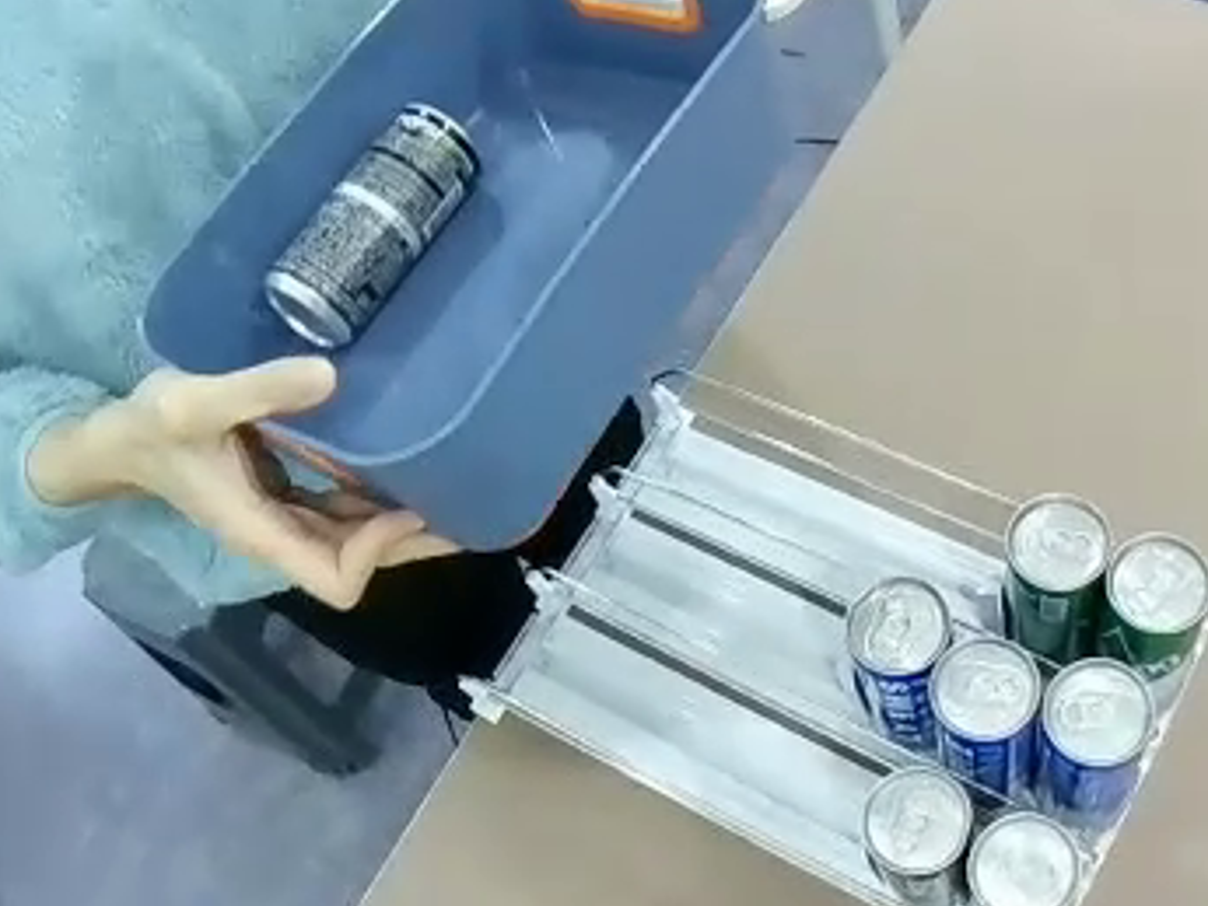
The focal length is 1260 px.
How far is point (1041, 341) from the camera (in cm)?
79.5
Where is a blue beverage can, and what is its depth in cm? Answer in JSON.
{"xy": [901, 624], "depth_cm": 59.4}
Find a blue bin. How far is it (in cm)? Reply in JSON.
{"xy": [607, 68], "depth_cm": 61.4}
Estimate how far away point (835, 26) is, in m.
2.25
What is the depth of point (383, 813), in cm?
177.2
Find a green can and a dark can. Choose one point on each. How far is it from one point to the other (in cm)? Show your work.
Green can: at (1157, 575), depth ≈ 56.6 cm
Dark can: at (386, 208), depth ≈ 56.0 cm
Gap across the image ≈ 40.1 cm
Depth gap = 56.6 - 56.0 = 0.6 cm
Distance = √(gap across the image² + depth gap²) = √(40.1² + 0.6²) = 40.1 cm
